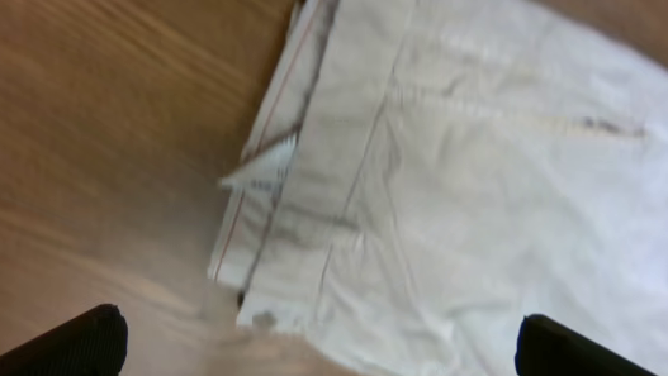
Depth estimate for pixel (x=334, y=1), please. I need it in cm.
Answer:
24.1 cm
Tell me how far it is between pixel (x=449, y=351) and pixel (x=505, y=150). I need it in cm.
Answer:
13.8 cm
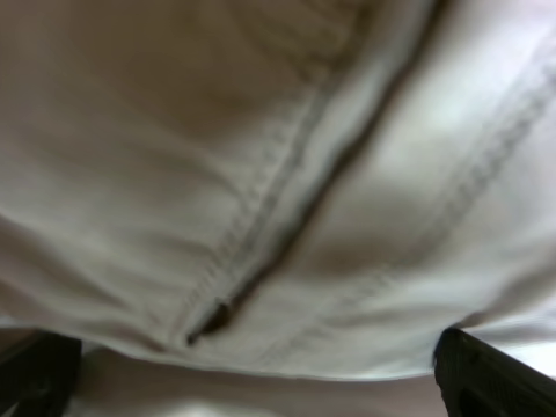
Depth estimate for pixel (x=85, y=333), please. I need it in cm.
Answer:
8.6 cm
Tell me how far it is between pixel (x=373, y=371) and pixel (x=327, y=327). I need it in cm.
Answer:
2.5 cm
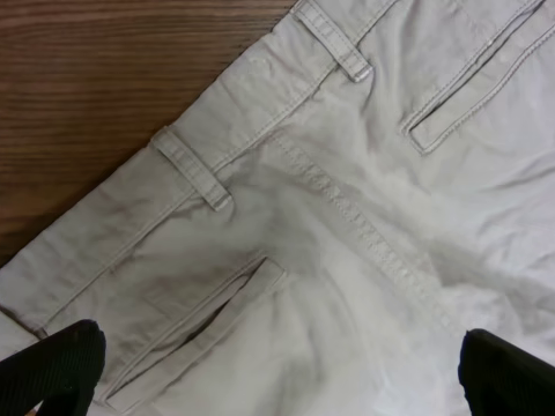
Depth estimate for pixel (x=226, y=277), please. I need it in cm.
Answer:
23.8 cm
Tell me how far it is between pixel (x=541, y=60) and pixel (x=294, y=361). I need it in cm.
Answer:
24.6 cm
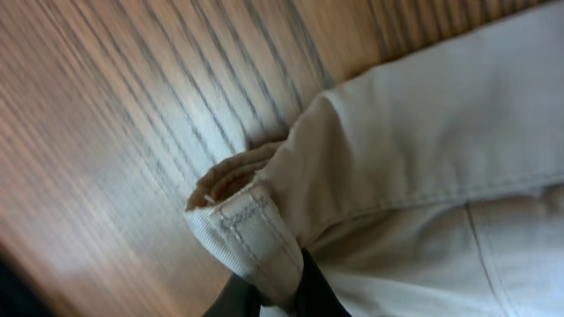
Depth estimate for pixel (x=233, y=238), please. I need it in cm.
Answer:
6.9 cm
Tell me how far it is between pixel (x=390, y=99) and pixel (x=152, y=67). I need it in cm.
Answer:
7.2 cm
